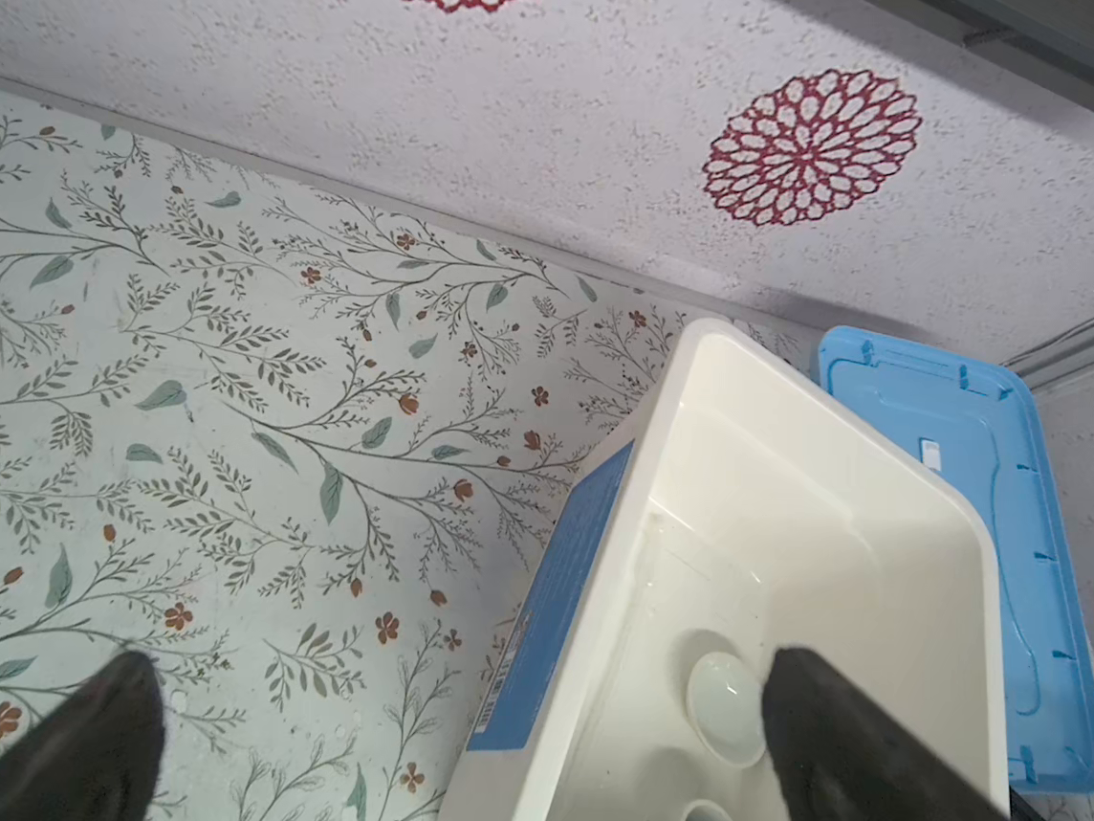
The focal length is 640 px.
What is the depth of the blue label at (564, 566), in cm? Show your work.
Actual span ~ 17.9 cm
Opposite edges: (494, 750), (604, 463)
Span in the image = sqrt((604 - 494)**2 + (750 - 463)**2) = 307 px
Depth = focal length * actual span / span in the image = 640 * 17.9 / 307 = 37.3 cm
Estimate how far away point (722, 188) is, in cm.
60.4
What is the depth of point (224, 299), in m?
0.490
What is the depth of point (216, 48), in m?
0.507
